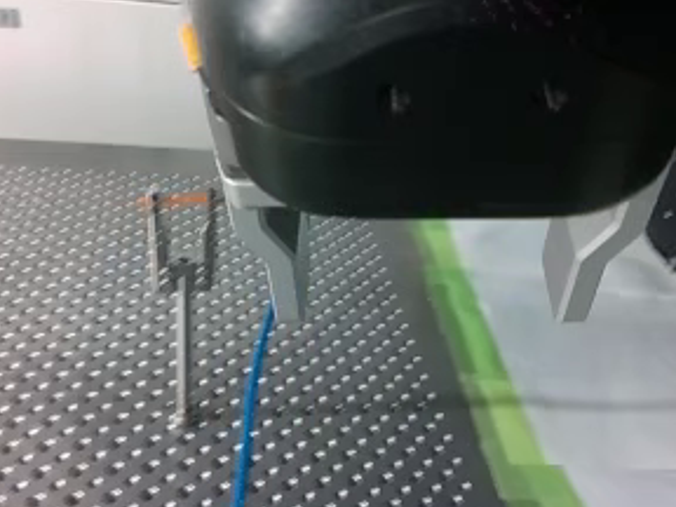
| viewer distance to the surface at [475, 491] | 43.9 centimeters |
| d_depth(the surface at [590, 404], the surface at [301, 503]) | 11.5 centimeters |
| the surface at [470, 224] depth from viewpoint | 73.6 centimeters |
